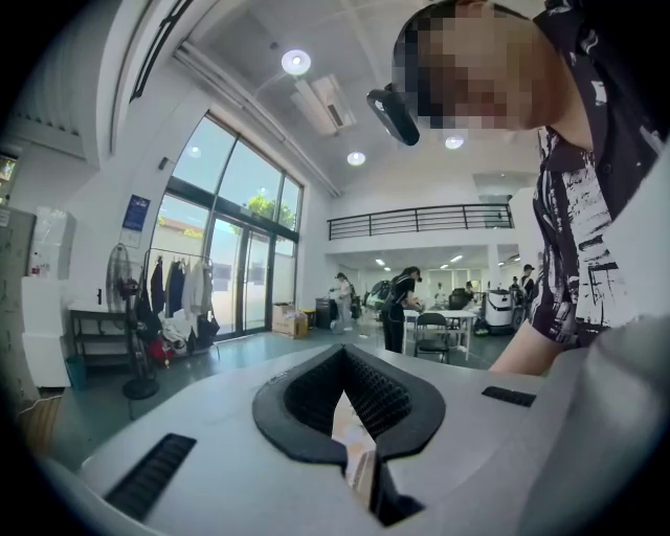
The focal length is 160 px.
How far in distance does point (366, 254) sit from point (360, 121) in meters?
4.591

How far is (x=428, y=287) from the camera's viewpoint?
8.533m

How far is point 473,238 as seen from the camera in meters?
3.929

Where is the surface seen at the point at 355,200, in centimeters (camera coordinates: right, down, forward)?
(63.4, -254.8, 573.1)

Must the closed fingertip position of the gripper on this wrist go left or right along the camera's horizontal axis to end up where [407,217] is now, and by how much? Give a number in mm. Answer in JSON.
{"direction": "right", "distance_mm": 2292}

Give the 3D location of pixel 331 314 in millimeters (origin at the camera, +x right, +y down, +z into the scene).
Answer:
(-211, 1354, 4428)

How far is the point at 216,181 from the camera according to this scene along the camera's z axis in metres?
2.531

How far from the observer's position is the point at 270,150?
341.4cm

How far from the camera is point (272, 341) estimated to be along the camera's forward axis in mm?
3015

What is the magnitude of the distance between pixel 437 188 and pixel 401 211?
1.499 meters

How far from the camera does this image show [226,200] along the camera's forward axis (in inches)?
108.71

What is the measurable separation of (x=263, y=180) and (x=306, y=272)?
2.913 metres

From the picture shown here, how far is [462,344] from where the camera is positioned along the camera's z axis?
2.666m

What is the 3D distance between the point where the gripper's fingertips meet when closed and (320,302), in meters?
4.555

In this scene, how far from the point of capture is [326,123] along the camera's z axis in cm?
320.5

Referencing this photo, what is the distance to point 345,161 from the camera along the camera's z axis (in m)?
5.577

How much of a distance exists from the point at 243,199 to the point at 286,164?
178.3cm

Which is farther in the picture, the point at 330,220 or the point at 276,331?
the point at 330,220

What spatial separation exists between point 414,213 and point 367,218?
5.240 ft

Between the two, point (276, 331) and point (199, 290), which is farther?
point (276, 331)

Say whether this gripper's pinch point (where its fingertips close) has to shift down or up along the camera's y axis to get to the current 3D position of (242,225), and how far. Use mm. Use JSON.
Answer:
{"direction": "up", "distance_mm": 1001}

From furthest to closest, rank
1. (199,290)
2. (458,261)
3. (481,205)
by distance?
(458,261) → (481,205) → (199,290)

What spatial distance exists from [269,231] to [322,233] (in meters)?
2.232

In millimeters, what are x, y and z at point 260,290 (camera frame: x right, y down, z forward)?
(-1911, 563, 3606)

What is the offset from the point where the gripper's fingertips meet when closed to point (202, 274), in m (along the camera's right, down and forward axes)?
(-2.058, 0.058, 1.849)

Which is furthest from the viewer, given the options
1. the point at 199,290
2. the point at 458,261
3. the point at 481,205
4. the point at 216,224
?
the point at 458,261
